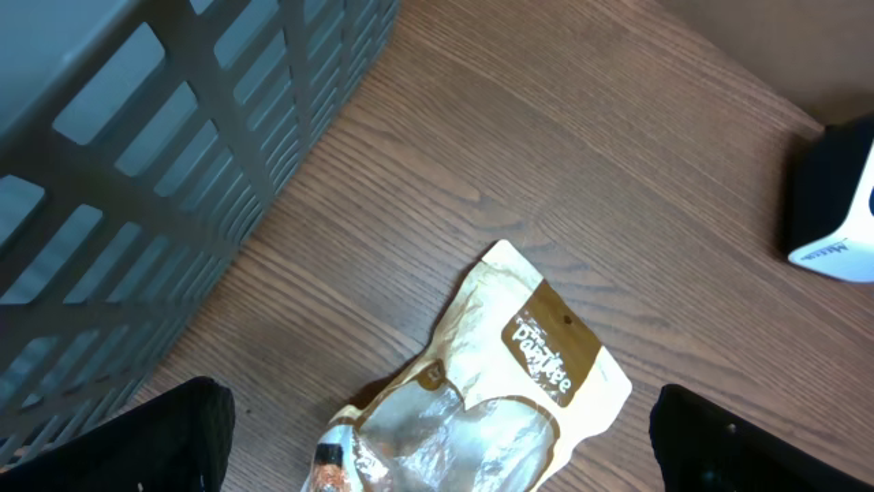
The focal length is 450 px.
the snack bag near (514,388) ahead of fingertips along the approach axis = 15.2 cm
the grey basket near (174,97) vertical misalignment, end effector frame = Up by 5.7 cm
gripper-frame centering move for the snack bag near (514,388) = Right by 5.1 cm, down by 14.1 cm
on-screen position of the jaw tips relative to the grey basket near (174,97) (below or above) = Below
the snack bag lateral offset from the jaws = Right by 5.1 cm
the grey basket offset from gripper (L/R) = Left by 6.6 cm
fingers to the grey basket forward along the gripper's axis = 4.5 cm
